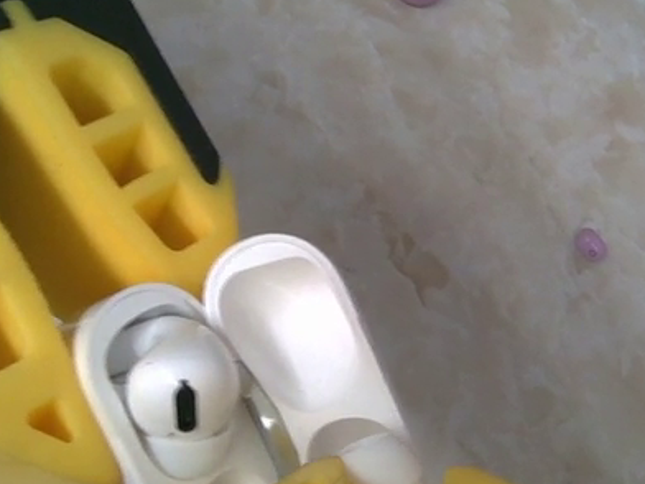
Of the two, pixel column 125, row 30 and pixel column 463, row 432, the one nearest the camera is pixel column 125, row 30.
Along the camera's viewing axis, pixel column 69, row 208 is 105 mm out.
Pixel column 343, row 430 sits 99 mm from the camera.
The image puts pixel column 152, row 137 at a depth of 111 mm.
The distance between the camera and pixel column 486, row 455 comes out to 351 mm.
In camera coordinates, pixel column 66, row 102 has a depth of 108 mm.
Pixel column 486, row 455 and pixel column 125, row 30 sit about 310 mm from each other.
